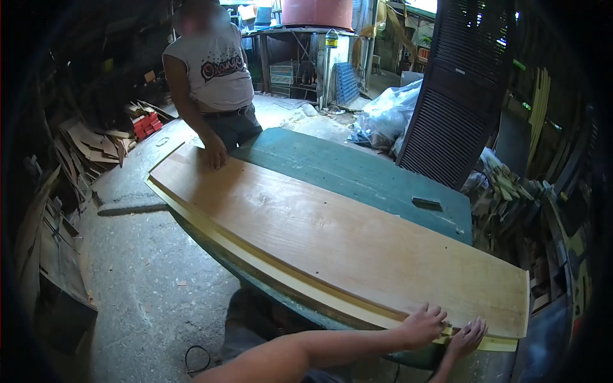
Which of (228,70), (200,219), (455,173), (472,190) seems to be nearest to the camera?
(200,219)

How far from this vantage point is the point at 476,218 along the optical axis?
1.263 m

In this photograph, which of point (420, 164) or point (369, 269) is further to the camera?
point (420, 164)

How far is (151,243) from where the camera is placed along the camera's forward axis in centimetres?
133.1

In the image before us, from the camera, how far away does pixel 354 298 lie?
17.40 inches

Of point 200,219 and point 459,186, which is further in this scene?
point 459,186

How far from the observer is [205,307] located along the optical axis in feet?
3.334

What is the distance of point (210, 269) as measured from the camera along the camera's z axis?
120.7cm

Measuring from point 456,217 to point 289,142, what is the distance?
904 millimetres

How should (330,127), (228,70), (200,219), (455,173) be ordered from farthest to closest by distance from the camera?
(330,127) > (455,173) > (228,70) > (200,219)

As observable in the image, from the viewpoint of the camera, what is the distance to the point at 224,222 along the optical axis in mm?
607

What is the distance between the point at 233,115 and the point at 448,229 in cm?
109.2

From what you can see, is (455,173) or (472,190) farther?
(472,190)

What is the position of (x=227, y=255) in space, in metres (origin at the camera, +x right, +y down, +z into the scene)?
(-0.244, 0.168, 0.558)

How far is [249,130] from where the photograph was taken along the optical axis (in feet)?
3.413

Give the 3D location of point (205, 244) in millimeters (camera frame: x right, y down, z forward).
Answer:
(-355, 155, 616)

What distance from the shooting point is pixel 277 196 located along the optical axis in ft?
2.211

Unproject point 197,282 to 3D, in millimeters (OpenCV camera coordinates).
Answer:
(-766, 571, 1139)

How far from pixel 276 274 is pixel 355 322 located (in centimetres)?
25.4

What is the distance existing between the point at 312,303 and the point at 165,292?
4.181 feet

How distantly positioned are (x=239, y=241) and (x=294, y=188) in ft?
0.894

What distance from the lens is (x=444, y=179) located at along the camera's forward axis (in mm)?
1189

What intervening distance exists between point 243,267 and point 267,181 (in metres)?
0.330
